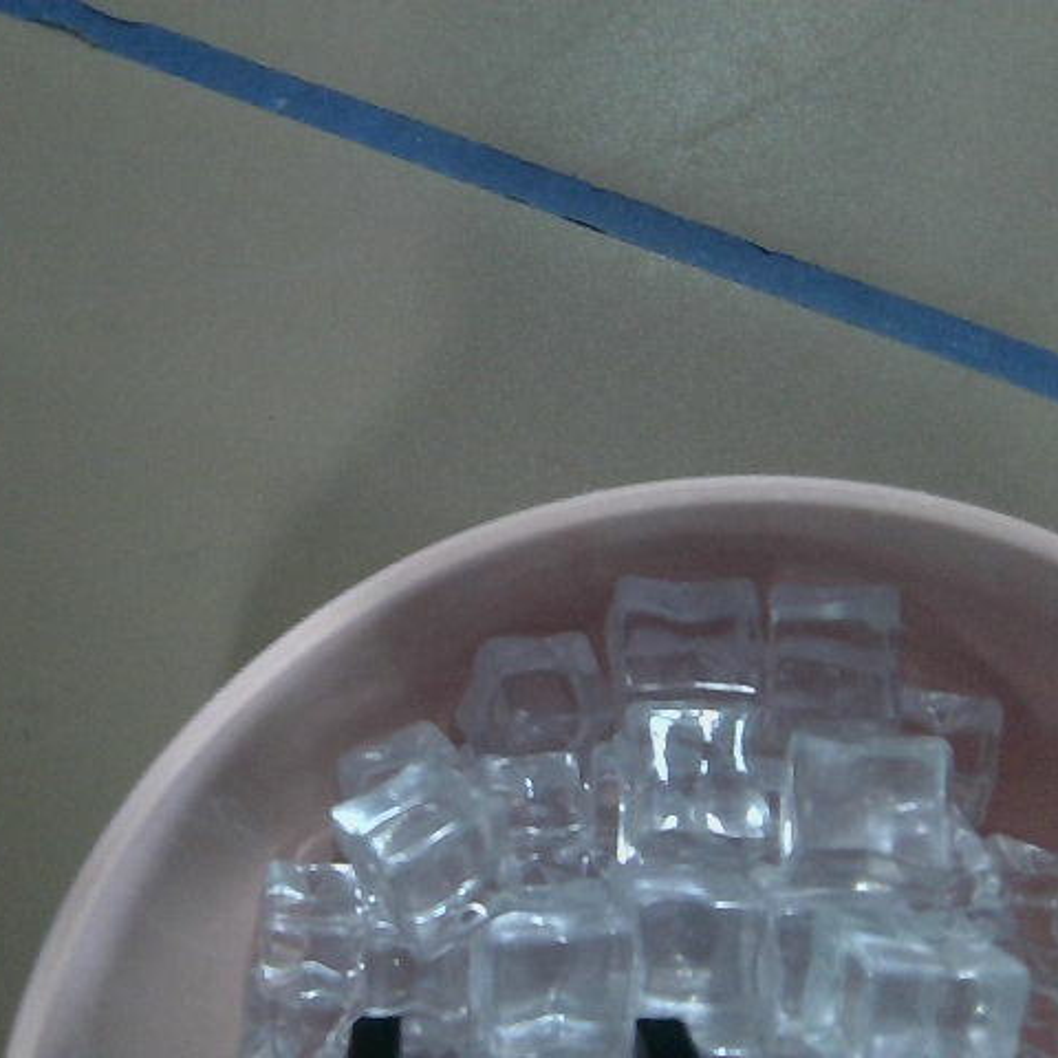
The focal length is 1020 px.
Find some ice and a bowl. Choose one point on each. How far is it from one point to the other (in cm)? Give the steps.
Ice: at (552, 957), depth ≈ 17.2 cm
Bowl: at (1017, 616), depth ≈ 15.1 cm
Difference across the image ≈ 8.9 cm
Depth difference = 17.2 - 15.1 = 2.1 cm
Distance = √(difference across the image² + depth difference²) = √(8.9² + 2.1²) = 9.1 cm
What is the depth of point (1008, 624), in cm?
15.5
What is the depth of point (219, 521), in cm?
23.6
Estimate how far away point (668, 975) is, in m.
0.170
